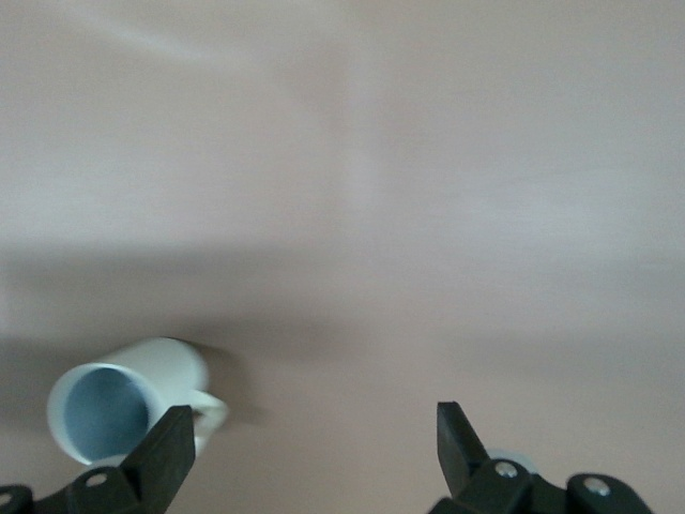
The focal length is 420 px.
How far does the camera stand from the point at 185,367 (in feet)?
1.210

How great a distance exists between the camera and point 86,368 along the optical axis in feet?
1.025

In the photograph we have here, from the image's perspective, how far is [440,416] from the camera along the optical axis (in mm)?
142

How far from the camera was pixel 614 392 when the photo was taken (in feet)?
1.252

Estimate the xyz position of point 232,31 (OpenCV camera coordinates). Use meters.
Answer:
(-0.101, -0.205, 0.371)

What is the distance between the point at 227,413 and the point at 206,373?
0.045 metres

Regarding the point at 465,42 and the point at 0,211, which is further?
the point at 0,211

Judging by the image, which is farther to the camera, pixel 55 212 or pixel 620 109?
pixel 55 212

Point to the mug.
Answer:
(124, 398)

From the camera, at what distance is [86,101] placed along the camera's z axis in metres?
0.381

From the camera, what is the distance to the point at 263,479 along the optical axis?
402 millimetres

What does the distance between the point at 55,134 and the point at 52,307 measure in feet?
0.538

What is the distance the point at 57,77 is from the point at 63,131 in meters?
0.049

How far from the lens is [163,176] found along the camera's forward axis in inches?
15.02

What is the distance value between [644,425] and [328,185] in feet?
1.213

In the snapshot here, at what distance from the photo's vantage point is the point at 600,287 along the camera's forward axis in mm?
375

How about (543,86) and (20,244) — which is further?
(20,244)

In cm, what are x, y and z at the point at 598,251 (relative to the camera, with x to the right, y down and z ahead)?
(23.0, -0.7, 37.3)
